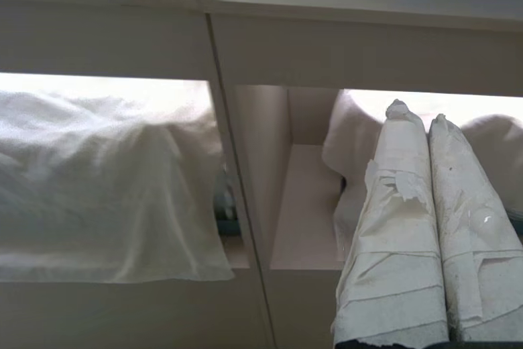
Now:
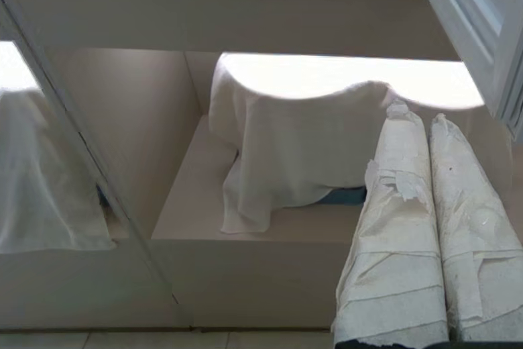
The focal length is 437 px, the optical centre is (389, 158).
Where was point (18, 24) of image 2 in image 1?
[218, 64]
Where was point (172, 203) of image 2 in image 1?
[283, 233]
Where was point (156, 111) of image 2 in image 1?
[275, 142]
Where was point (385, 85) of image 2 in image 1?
[511, 119]
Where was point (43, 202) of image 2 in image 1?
[169, 232]
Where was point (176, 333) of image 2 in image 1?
out of view
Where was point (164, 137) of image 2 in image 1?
[277, 167]
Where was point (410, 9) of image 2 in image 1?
out of view
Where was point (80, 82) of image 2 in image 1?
[246, 117]
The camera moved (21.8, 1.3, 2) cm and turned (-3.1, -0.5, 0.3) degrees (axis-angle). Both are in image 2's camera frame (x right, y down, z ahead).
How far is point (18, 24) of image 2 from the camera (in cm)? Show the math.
In image 1: (218, 64)
Lens distortion: small
Corrected for the turn = (218, 64) rotated by (3.1, 0.5, -0.3) degrees = (220, 40)
Parallax in x = 220 - 18 = 202 px
Pixels from centre = 220 - 389 = -169 px
Depth = (focal length · move right - pixels from centre · move ahead) / parallax = (437 · 21.8 - (-169) · 2) / 202 = (9526.6 - (-338)) / 202 = 9864.6 / 202 = 48.8 cm
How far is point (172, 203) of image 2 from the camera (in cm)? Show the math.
In image 1: (283, 233)
Lens distortion: small
Corrected for the turn = (283, 233) rotated by (3.1, 0.5, -0.3) degrees = (288, 209)
Parallax in x = 288 - 172 = 116 px
Pixels from centre = 288 - 389 = -101 px
Depth = (focal length · move right - pixels from centre · move ahead) / parallax = (437 · 21.8 - (-101) · 2) / 116 = (9526.6 - (-202)) / 116 = 9728.6 / 116 = 83.9 cm
